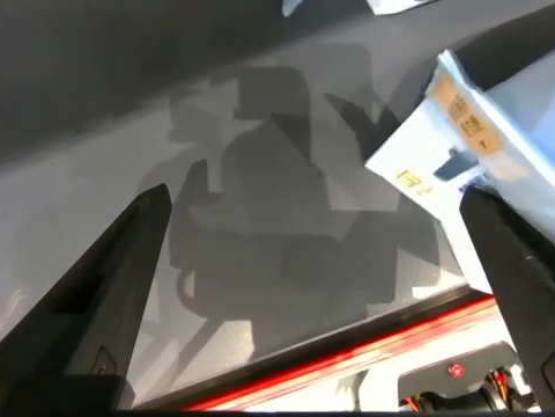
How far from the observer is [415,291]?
0.557 feet

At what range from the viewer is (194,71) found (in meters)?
0.194

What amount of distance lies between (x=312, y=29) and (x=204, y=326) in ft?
0.500

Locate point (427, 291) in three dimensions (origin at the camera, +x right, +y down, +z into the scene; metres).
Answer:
(0.068, 0.037, 0.169)

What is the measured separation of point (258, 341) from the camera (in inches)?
6.84

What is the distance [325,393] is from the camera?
178 mm

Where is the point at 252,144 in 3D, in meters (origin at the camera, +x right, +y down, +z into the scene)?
(-0.011, -0.031, 0.187)

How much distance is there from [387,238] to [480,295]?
0.048 meters

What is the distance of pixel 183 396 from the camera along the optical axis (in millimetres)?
174

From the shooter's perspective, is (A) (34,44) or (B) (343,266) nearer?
(B) (343,266)

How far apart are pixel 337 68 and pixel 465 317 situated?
0.130m

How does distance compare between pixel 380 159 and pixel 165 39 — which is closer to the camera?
pixel 380 159

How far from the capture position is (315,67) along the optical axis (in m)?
0.187

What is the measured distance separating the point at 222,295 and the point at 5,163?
0.132 m

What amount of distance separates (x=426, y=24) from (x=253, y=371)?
0.592ft

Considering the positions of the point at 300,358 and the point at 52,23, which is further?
the point at 52,23

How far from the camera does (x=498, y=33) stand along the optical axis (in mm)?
173

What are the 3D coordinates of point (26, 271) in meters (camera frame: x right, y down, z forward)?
(-0.123, 0.031, 0.191)

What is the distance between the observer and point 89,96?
0.199 m

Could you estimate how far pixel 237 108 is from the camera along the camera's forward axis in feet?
0.623

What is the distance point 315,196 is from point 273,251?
33mm
